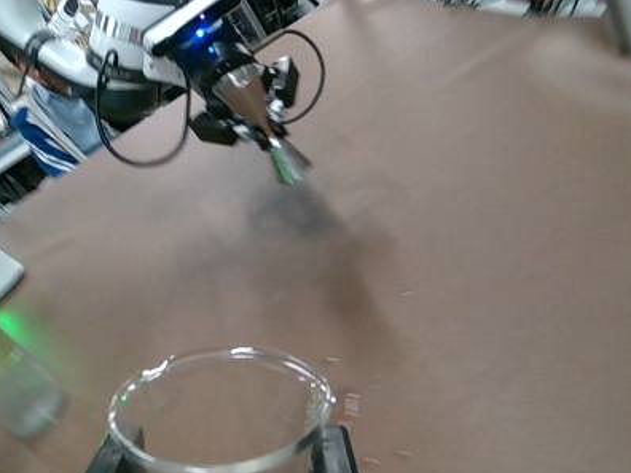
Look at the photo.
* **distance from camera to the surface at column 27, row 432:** 66.0 cm
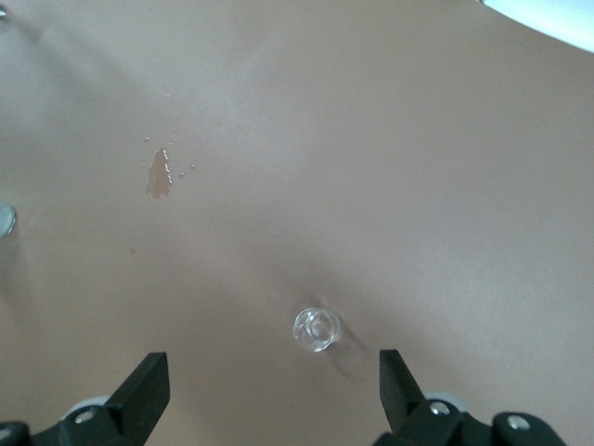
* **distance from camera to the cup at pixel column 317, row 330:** 48.2 cm
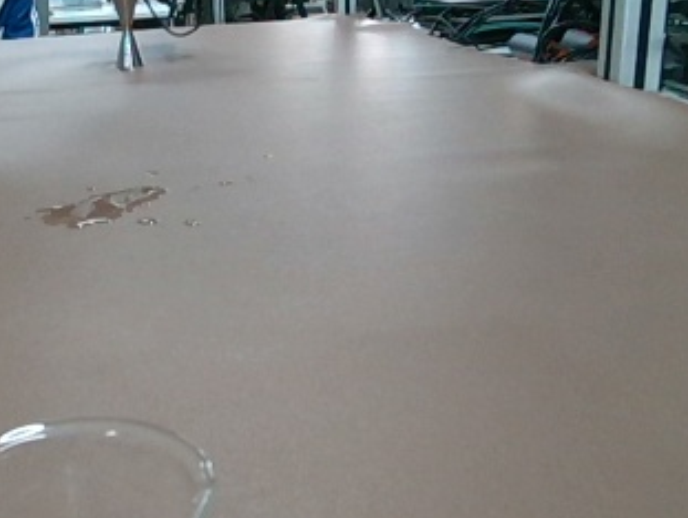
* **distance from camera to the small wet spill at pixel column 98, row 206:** 50.9 cm
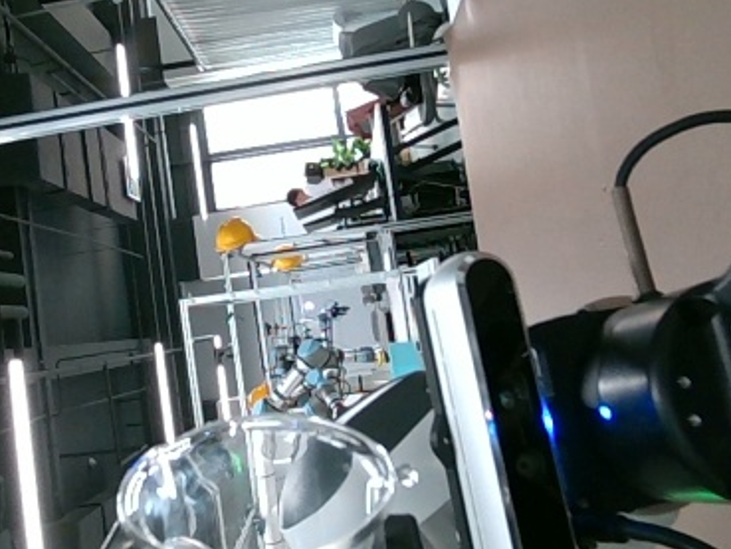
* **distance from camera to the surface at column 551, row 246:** 100.6 cm
